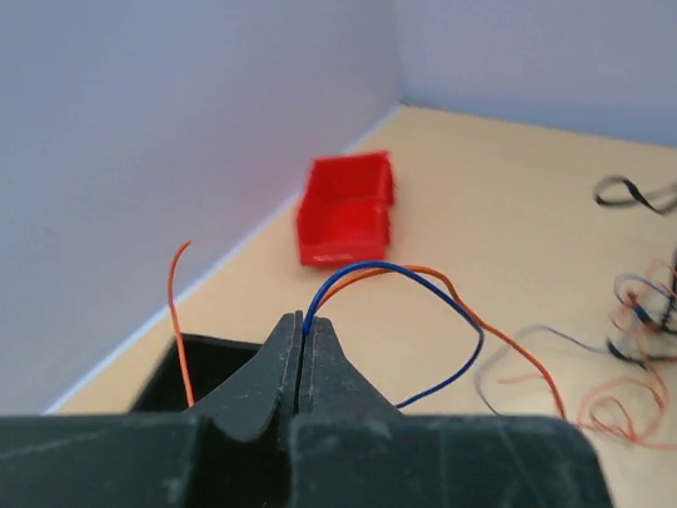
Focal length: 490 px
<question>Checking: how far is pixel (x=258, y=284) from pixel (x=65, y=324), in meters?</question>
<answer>~0.254 m</answer>
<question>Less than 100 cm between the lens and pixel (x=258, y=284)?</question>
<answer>yes</answer>
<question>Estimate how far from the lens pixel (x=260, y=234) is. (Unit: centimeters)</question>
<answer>~78.3 cm</answer>
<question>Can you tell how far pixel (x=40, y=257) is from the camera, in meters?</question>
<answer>~0.560 m</answer>
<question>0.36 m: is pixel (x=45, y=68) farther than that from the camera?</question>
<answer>yes</answer>
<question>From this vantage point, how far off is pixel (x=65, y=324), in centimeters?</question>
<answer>~60.7 cm</answer>
